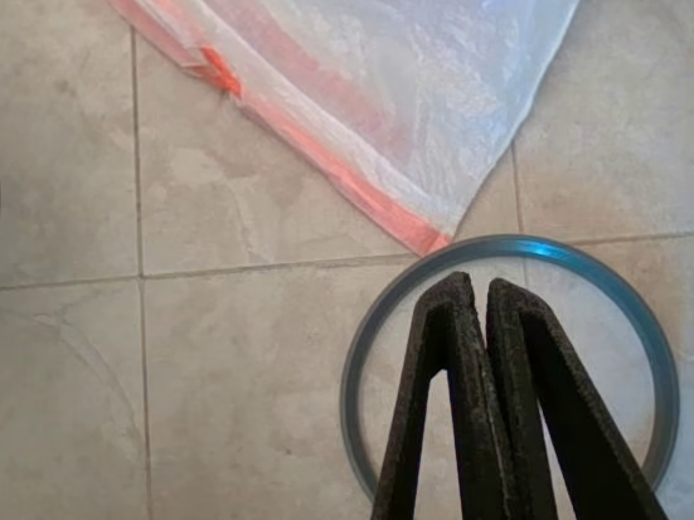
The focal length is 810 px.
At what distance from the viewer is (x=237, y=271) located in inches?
25.64

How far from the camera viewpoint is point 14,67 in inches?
27.74

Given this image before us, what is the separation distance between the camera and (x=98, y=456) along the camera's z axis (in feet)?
2.080

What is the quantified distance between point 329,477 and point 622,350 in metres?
0.247

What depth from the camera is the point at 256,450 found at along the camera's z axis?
2.032ft

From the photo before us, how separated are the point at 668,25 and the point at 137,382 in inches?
20.07

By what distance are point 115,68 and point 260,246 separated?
193mm

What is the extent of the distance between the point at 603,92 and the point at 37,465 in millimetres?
537

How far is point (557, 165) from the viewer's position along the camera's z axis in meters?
0.634

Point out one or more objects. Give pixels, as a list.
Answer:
- hoop (665, 387)

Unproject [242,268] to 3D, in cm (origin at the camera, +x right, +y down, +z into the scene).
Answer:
(-8.0, 0.9, 65.1)

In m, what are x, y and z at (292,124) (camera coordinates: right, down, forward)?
(-0.040, -0.106, 0.658)

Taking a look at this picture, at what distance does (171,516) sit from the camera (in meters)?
0.616

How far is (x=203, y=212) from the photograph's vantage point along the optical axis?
66.3cm

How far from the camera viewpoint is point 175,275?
65.7cm
